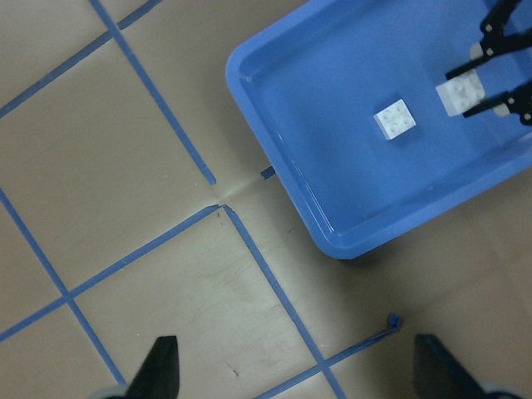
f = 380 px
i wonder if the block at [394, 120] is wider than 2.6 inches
no
